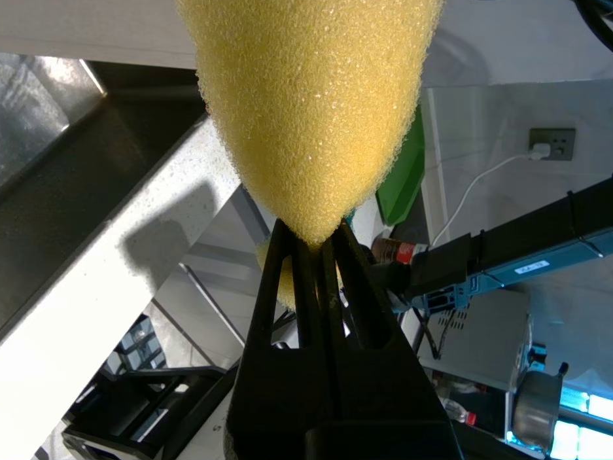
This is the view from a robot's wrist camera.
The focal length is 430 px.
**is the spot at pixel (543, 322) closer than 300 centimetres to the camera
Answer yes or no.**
Yes

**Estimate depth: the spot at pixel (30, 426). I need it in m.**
The camera is 0.355 metres from the spot at pixel (30, 426).

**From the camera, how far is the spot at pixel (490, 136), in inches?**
It's about 42.7 inches away.

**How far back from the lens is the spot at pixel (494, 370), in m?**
It's 1.273 metres away.

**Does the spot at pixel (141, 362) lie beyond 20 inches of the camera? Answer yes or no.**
Yes

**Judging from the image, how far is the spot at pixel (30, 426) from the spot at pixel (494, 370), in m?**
Straight line: 1.233 metres.

